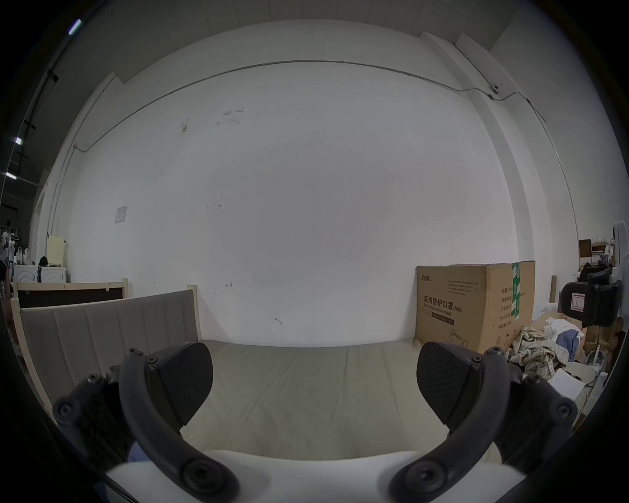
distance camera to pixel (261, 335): 110.8 cm.
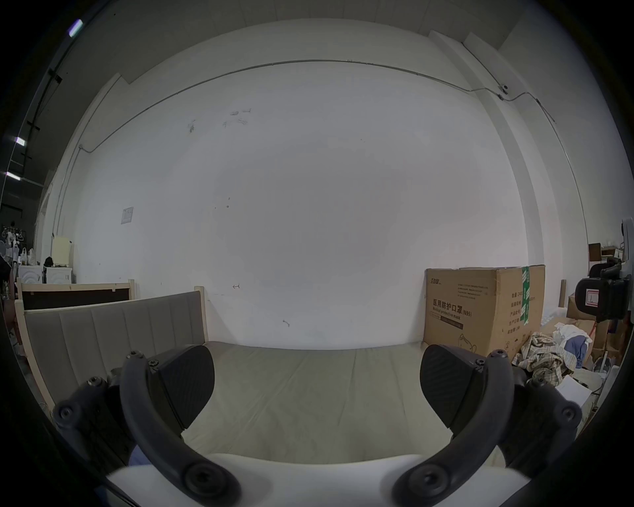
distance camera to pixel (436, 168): 115.7 cm.
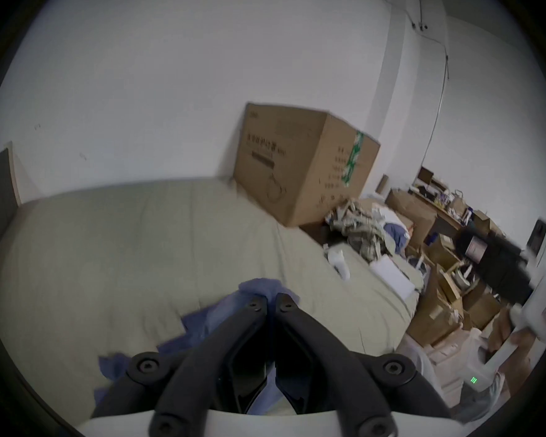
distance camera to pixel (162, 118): 68.0 cm.
